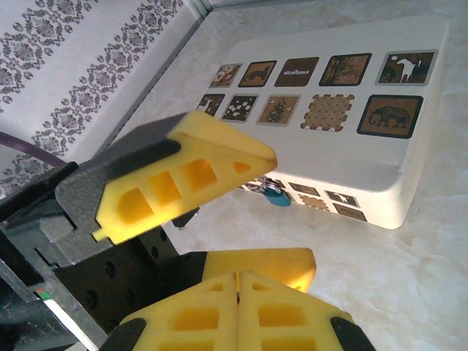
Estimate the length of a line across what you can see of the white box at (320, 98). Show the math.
Real size ≈ 18.7 cm
Edges: (293, 200), (340, 27)
Size in pixels = sqrt((340 - 293)^2 + (200 - 27)^2) = 179 px
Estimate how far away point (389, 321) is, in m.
0.230
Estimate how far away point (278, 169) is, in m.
0.252
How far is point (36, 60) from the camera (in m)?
0.545
